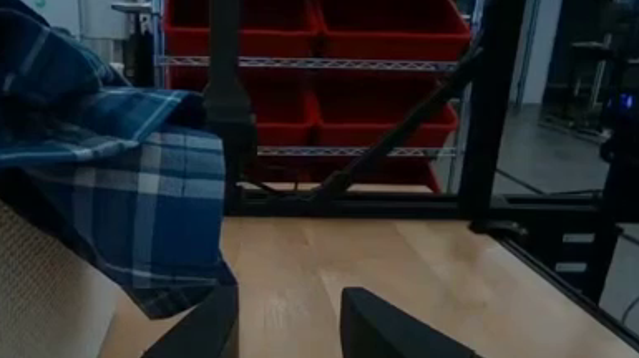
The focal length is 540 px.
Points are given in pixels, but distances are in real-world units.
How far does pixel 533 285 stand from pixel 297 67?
1.537 meters

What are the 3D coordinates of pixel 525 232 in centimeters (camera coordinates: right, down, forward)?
(28.1, 7.6, 78.1)

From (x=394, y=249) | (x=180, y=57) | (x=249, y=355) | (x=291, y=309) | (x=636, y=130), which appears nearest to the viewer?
(x=249, y=355)

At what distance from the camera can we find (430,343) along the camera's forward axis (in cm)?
8.1

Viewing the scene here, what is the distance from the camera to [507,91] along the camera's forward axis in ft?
2.475

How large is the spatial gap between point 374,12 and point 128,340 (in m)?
1.892

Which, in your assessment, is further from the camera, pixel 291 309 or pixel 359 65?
pixel 359 65

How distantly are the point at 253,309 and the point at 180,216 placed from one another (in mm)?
335

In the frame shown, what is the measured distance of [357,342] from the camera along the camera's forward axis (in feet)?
0.311

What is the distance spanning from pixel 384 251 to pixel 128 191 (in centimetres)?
51.3

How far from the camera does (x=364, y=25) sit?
2115 millimetres

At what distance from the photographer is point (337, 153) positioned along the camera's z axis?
2088 millimetres

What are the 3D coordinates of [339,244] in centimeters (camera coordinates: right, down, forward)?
(2.3, 8.2, 67.1)

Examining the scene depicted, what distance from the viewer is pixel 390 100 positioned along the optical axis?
2.179 metres

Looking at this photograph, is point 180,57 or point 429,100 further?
point 180,57

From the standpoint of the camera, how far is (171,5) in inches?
78.51

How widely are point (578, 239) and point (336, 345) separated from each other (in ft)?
1.706

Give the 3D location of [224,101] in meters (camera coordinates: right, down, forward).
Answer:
(-0.128, -0.102, 0.717)

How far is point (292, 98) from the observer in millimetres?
2141

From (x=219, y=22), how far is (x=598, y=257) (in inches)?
24.95

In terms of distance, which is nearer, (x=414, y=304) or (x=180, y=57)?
(x=414, y=304)

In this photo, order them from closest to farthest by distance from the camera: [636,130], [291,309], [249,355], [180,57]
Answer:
[249,355] < [291,309] < [636,130] < [180,57]

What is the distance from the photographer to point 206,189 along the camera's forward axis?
0.179 m
